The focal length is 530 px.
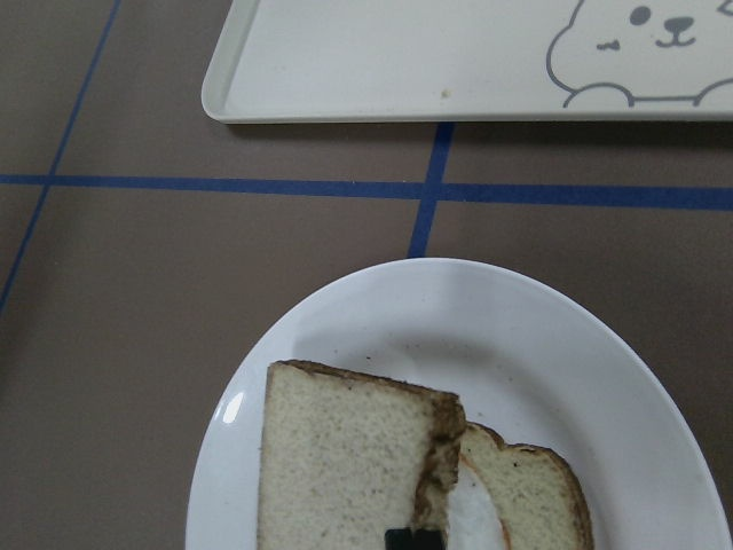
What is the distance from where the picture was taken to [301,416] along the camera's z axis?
17.6 cm

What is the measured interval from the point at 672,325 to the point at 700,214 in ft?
0.16

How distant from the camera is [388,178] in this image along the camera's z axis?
0.998 feet

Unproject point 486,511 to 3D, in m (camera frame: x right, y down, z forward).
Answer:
(0.046, 0.091, 0.202)

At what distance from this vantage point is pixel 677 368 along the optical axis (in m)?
0.21

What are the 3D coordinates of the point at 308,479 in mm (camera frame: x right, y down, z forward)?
(-19, 67, 171)

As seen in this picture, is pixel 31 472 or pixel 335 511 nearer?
pixel 335 511

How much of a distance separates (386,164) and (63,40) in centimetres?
46.7

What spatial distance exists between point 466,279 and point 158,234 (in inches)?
10.23

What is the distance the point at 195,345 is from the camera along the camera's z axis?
34.1 centimetres

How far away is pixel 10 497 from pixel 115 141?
293mm

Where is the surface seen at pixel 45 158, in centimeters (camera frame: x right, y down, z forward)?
(-31.2, -11.1, 51.1)

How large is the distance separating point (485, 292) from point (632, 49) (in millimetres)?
143

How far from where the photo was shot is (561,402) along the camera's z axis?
0.20 m

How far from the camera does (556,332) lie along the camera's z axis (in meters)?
0.21

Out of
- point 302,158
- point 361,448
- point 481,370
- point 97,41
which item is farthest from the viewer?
point 97,41

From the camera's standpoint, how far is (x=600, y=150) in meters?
0.25

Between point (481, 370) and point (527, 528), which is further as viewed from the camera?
point (481, 370)

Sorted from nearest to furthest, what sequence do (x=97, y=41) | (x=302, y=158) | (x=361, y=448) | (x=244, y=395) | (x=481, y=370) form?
(x=361, y=448) → (x=481, y=370) → (x=244, y=395) → (x=302, y=158) → (x=97, y=41)

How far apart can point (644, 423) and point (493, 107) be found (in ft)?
0.57

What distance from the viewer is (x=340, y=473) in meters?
0.16

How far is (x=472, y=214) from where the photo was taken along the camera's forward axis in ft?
0.89
